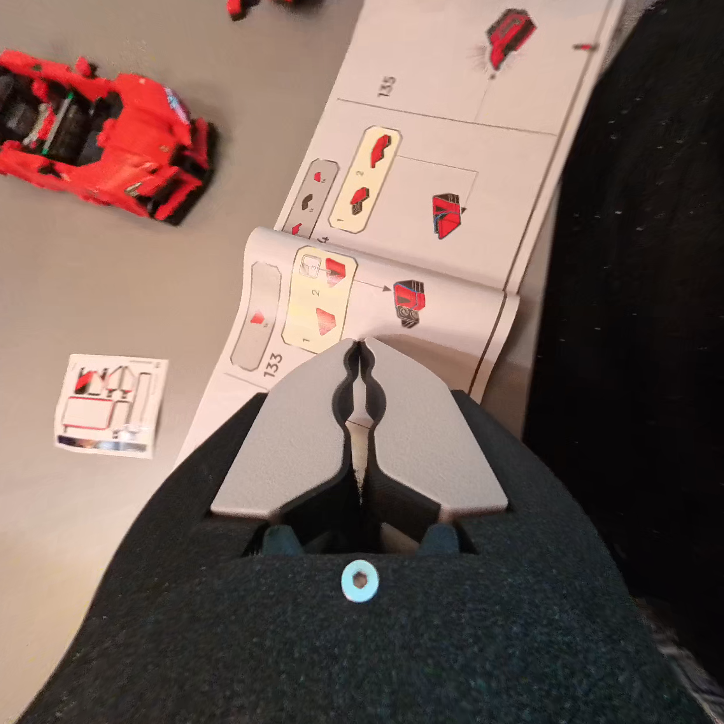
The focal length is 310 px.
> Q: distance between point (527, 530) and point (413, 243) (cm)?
13.0
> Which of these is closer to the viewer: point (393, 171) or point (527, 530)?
point (527, 530)
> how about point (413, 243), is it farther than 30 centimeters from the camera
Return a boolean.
false
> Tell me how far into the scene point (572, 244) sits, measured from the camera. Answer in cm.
14.0
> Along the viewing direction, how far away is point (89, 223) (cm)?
19.4
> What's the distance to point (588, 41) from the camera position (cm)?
15.0
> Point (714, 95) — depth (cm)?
13.6
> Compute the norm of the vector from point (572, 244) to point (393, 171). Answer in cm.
9.2
